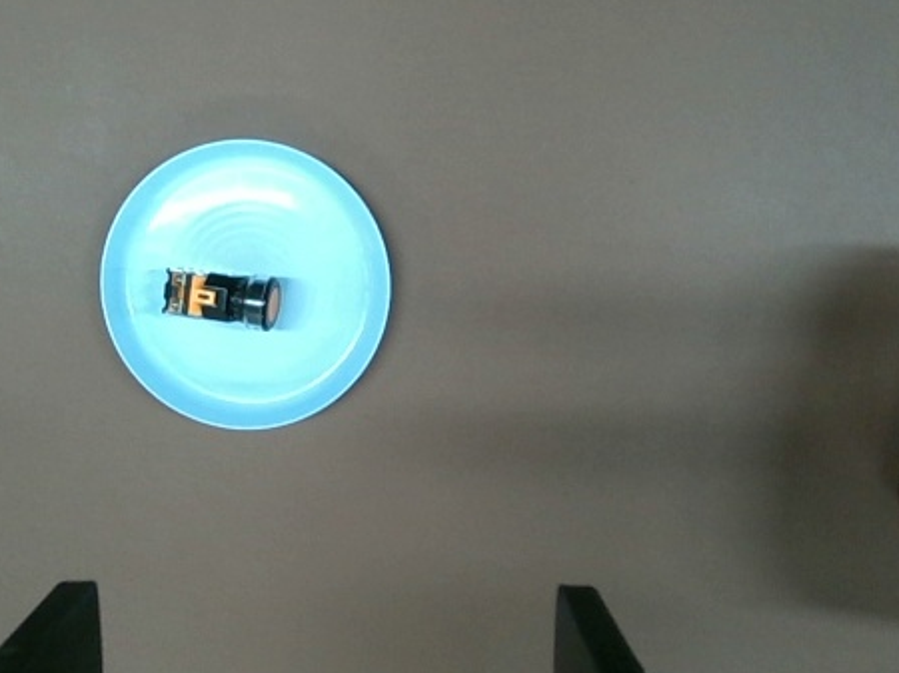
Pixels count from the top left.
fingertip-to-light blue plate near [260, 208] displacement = 6.5 centimetres left; 11.5 centimetres up; 35.2 centimetres forward
